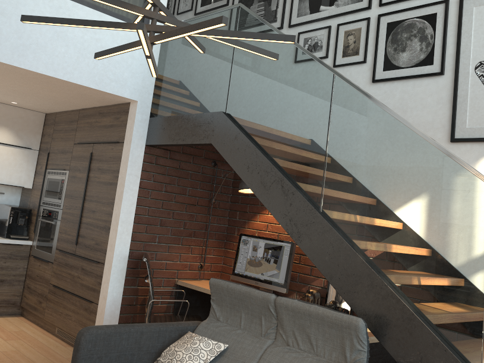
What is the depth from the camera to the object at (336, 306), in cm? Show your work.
Opposite edges: (325, 304), (349, 314)
Actual span parallel to the image plane ≈ 20.9 cm
Span in the image = √((349 - 325)² + (314 - 304)²) = 26 px
Focal length ≈ 530 px
Distance = focal length · actual span / span in the image = 530 · 20.9 / 26 = 426.0 cm
